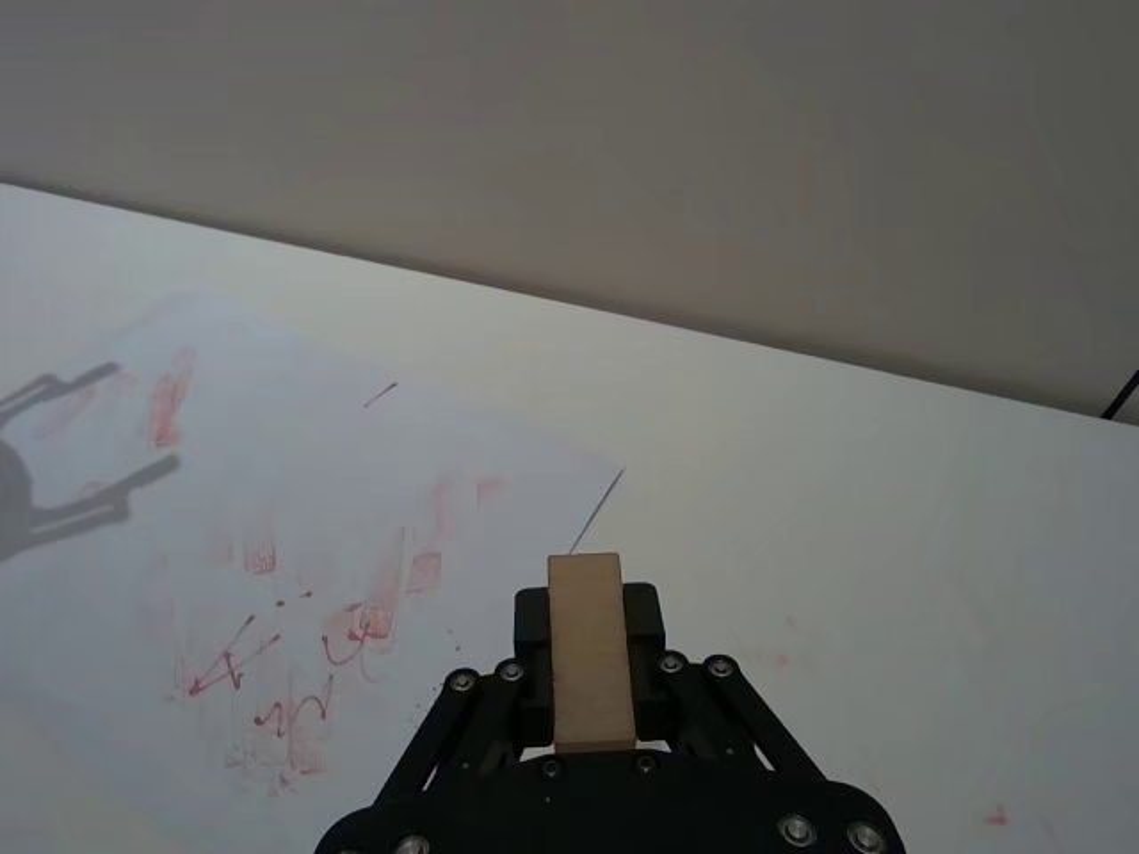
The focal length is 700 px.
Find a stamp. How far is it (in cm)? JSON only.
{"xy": [591, 648], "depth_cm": 14.9}
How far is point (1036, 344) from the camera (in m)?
0.339
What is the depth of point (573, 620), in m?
0.154
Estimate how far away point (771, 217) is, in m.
0.337
